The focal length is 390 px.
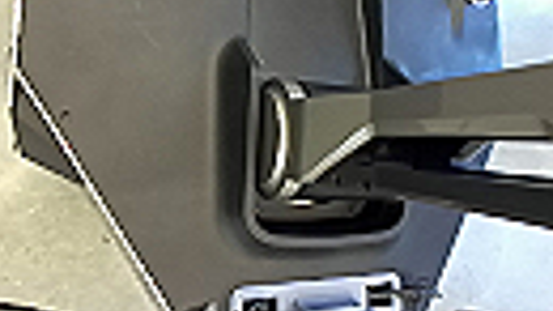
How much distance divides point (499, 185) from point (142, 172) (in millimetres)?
304

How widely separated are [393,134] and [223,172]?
19.6 cm

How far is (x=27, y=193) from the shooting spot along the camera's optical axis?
0.633 metres

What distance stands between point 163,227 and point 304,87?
0.195 metres

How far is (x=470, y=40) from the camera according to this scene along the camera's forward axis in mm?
584

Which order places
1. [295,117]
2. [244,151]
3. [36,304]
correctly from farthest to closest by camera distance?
1. [36,304]
2. [244,151]
3. [295,117]

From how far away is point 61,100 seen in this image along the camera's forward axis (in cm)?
36.1

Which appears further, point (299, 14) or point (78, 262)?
point (78, 262)

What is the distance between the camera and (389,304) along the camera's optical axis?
19.16 inches

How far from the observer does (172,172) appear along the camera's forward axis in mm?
389

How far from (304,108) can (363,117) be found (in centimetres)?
6.3

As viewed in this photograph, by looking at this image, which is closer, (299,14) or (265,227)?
(265,227)

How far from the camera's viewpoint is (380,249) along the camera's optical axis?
19.28 inches

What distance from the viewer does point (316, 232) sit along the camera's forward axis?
44.4 centimetres

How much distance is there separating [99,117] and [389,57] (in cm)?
36.8

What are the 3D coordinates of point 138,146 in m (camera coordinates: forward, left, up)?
(0.381, 0.138, 0.008)

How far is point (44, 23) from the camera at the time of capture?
0.363 metres

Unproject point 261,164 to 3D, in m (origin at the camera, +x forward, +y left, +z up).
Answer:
(0.375, 0.015, -0.008)

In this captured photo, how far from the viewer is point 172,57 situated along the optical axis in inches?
15.81

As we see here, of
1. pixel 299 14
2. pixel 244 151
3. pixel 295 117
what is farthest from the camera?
pixel 299 14

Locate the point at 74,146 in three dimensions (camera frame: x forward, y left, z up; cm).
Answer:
(36.0, 19.1, 0.8)

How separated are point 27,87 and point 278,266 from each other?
0.306 metres

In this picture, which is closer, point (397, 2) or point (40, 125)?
point (40, 125)
